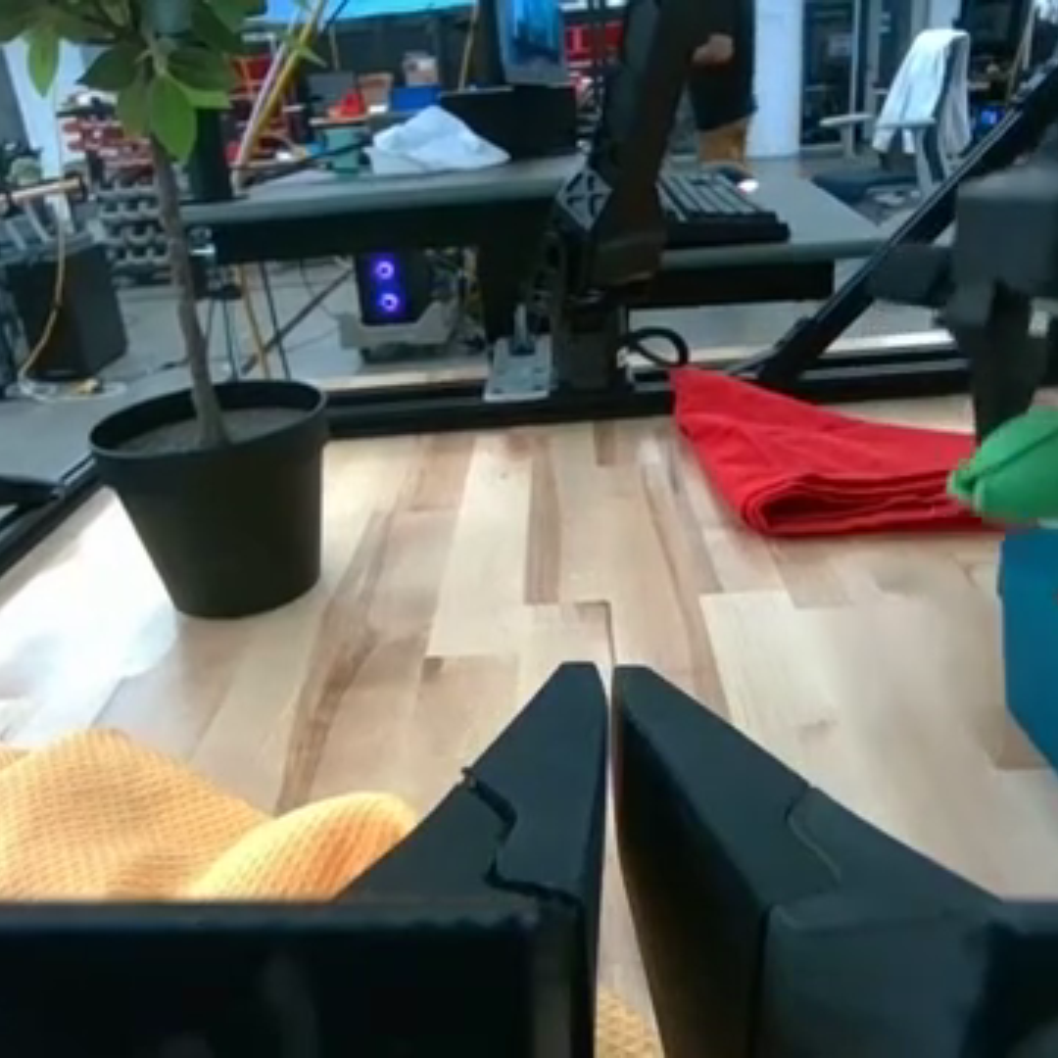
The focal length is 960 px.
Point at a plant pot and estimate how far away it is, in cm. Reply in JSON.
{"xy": [221, 504], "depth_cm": 46.9}
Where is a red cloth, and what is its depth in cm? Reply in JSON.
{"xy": [821, 471], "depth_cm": 57.6}
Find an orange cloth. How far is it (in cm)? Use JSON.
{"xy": [77, 821], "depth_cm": 31.8}
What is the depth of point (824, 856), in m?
0.063
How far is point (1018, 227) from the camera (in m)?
0.369
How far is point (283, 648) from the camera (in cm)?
46.8
